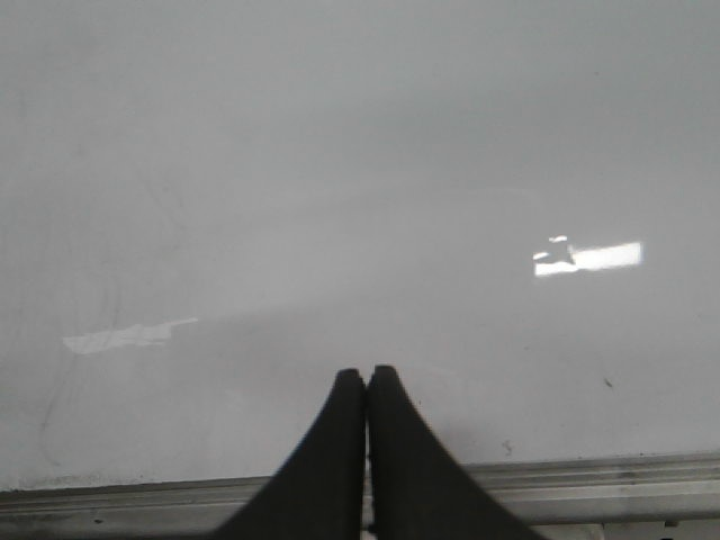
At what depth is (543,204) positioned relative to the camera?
0.19m

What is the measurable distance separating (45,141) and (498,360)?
0.644 feet

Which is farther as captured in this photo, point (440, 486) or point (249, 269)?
point (249, 269)

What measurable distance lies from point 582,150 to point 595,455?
3.93 inches

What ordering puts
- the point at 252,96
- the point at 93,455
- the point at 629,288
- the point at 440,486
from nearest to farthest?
the point at 440,486 < the point at 629,288 < the point at 252,96 < the point at 93,455

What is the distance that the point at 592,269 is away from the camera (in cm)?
18.4

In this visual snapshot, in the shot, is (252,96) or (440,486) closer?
(440,486)

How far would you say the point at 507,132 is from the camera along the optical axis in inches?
7.32

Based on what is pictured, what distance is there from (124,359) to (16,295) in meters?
0.05

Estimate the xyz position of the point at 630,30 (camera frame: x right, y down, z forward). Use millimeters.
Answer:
(84, -72, 176)

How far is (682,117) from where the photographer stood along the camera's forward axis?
17.5 centimetres

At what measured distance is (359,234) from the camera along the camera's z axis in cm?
19.9

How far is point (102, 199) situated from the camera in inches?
8.69

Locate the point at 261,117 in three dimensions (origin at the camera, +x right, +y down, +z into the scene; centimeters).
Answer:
(-3.8, -5.2, 20.5)

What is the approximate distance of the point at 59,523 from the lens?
8.66 inches

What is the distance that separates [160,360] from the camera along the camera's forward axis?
22.0 cm

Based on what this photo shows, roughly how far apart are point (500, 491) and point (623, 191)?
10.7cm

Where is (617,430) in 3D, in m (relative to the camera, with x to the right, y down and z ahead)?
(0.083, 0.057, 0.183)

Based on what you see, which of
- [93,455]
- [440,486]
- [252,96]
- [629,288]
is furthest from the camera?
[93,455]

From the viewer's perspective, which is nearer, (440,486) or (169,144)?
(440,486)

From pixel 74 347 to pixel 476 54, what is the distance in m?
0.19

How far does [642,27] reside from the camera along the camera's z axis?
0.17 metres

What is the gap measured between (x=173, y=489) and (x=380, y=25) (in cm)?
19.0
